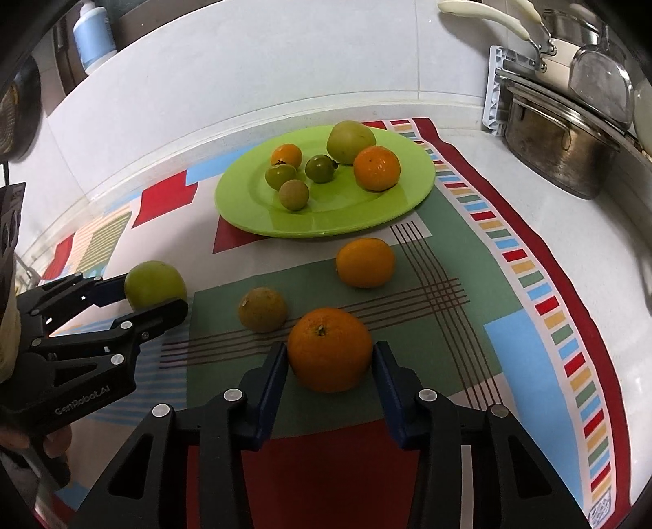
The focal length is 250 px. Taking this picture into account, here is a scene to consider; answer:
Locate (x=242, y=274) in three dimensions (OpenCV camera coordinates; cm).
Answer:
(-6.5, -0.4, 17.9)

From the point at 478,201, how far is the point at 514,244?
59mm

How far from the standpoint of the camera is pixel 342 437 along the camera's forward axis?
107 millimetres

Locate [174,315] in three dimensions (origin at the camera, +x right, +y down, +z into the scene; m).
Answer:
(-0.098, 0.023, 0.136)

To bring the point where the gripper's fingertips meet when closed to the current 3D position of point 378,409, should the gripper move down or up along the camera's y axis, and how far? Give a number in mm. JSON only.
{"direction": "down", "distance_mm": 30}

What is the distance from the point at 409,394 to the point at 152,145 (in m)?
0.422

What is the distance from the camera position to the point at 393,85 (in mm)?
276

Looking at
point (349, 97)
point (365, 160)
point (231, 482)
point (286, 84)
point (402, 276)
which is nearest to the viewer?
point (231, 482)

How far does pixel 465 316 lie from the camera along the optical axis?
0.451 feet

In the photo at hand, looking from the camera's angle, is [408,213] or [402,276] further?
[408,213]

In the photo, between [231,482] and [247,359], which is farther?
[247,359]

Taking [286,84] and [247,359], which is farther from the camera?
[286,84]

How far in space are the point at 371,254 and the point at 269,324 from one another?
70 mm

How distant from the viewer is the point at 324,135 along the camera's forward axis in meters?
0.284

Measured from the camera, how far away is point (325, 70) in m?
0.249

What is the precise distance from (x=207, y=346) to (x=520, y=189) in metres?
0.343

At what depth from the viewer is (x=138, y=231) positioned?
24.7cm

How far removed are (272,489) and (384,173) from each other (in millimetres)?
229

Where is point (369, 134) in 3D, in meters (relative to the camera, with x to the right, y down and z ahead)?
(0.040, -0.145, 0.219)

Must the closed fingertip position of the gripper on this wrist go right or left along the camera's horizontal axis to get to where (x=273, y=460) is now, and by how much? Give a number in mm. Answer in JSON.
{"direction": "left", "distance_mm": 30}

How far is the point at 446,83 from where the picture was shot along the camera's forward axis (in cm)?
27.2

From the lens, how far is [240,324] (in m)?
0.153

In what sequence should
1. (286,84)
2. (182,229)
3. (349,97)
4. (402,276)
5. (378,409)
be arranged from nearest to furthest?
(378,409), (402,276), (182,229), (286,84), (349,97)

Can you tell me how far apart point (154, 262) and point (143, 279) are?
0.017 metres

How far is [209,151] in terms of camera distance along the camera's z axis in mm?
290

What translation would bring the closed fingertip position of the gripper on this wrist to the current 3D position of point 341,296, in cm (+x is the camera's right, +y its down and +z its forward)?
(0.6, -2.6, 2.9)

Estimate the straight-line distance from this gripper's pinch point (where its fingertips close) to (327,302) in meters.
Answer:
0.035
